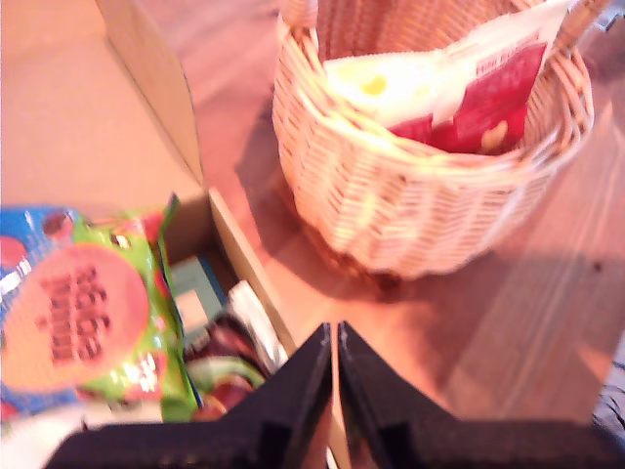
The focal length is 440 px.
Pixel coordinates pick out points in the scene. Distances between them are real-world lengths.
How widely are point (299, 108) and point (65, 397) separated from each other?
18.2cm

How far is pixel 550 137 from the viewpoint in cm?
22.4

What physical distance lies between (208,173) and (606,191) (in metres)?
0.332

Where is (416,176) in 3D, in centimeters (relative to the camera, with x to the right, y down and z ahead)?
(4.7, -3.1, 21.5)

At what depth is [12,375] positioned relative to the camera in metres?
0.189

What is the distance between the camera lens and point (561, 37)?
266 mm

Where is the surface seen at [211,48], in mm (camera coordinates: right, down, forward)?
(-98, -174, 404)

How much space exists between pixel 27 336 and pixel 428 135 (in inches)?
8.55

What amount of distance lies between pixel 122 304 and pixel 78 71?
0.187m

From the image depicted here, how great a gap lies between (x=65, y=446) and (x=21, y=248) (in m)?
0.181

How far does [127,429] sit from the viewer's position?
5.8 cm

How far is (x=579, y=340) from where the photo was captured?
12.07 inches

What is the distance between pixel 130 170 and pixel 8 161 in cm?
7.2

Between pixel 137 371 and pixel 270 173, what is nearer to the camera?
pixel 137 371

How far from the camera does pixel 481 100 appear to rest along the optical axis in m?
0.242

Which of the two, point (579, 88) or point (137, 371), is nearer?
point (137, 371)

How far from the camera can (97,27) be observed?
322 mm

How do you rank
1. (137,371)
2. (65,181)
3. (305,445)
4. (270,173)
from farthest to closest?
(270,173)
(65,181)
(137,371)
(305,445)

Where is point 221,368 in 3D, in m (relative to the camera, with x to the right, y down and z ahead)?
(-0.050, 0.066, 0.228)

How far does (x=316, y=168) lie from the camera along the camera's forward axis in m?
0.255

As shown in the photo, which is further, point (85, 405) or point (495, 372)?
point (495, 372)

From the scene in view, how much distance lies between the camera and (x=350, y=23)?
37.5 cm

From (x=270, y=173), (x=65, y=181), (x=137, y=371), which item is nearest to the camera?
(x=137, y=371)
